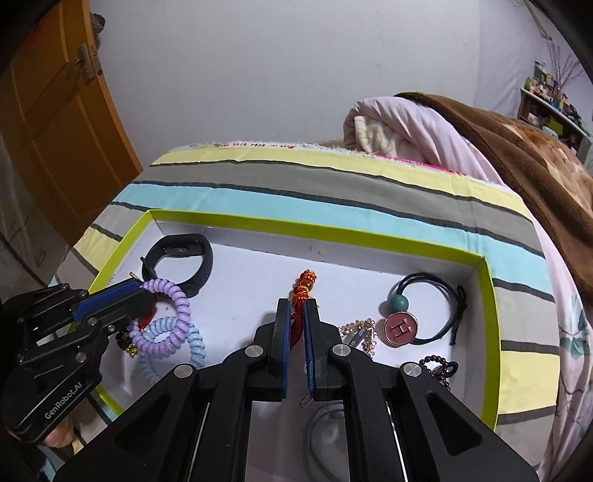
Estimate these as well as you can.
the depth at point (423, 278)? Reply in plain English.
Approximately 136 mm.
Not the pixel distance, the real one: how far is point (223, 229) from point (423, 278)? Reply in plain English.
roughly 148 mm
So how far is point (307, 400) from point (346, 310)? Reply in plain English.
About 59 mm, straight-line.
